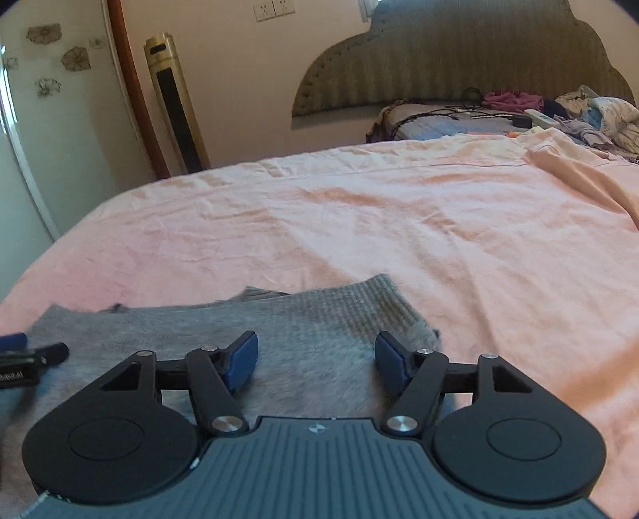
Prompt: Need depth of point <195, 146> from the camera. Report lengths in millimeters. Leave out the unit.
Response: 1067

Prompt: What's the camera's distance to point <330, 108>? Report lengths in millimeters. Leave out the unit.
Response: 1117

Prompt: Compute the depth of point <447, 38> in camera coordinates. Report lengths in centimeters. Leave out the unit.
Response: 86.3

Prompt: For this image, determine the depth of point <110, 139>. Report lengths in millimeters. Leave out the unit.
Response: 995

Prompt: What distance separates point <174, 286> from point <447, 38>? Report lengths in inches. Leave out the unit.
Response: 51.8

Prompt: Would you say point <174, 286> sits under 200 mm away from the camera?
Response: nope

